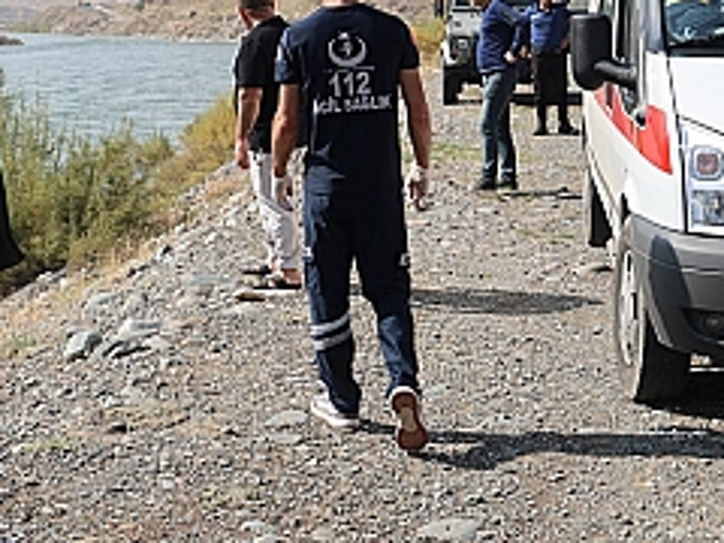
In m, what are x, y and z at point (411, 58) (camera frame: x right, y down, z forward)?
(0.21, -0.87, 6.47)

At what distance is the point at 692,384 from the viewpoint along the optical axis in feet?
24.3

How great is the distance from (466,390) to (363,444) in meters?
1.01

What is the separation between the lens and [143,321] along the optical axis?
9.76 meters

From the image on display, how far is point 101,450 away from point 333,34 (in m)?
1.97

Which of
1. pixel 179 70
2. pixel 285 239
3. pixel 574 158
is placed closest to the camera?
pixel 285 239

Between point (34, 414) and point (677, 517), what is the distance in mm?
3287

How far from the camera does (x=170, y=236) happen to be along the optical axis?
15348mm

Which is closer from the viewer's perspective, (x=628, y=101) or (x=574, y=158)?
(x=628, y=101)

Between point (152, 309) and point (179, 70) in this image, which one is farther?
point (179, 70)

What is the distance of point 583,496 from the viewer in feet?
19.5

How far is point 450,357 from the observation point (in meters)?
8.24

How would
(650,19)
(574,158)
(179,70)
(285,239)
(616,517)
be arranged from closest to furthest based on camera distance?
(616,517) → (650,19) → (285,239) → (574,158) → (179,70)

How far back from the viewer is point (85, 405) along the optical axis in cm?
762

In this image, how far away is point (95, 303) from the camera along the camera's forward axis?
11.7 metres

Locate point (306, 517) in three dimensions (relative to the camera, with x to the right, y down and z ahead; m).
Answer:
(-0.20, 0.90, 5.81)

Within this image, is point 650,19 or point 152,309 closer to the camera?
point 650,19

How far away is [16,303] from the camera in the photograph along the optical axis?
1487cm

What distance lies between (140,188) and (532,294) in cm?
903

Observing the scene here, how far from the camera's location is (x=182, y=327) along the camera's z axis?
9.23 metres

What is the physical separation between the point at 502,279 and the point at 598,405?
3.32 metres

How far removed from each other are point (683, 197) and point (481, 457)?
1.36 meters

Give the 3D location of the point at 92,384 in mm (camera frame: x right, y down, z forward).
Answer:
(-1343, 569, 8115)
